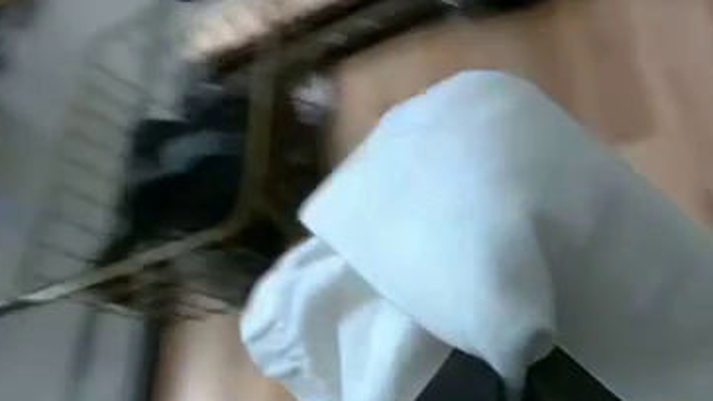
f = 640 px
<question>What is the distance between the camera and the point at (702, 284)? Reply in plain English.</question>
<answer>12.8 centimetres.</answer>
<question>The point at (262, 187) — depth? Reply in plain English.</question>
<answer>It's 46.8 centimetres away.</answer>
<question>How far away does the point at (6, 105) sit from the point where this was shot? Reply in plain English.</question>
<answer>345.1 centimetres.</answer>
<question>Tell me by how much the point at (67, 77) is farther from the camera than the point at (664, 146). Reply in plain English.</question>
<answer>Just about 284.1 centimetres.</answer>
